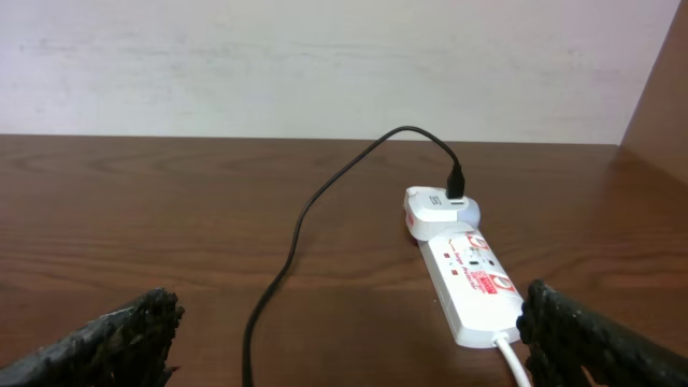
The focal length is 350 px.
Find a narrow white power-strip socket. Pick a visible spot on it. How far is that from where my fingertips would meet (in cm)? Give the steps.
Where the fingertips would meet: at (340, 320), depth ≈ 9.5 cm
Narrow white power-strip socket: at (481, 300), depth ≈ 27.9 cm
Ahead = object depth - fingertip depth = 27.9 - 9.5 = 18.4 cm
Right of the fingertips ≈ 11.3 cm
Down from the fingertips ≈ 5.2 cm
Straight-line distance = sqrt(ahead^2 + right^2 + down^2) = sqrt(18.4^2 + 11.3^2 + 5.2^2) = 22.2 cm
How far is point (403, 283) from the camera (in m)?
0.323
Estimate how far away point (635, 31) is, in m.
0.550
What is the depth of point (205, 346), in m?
0.264
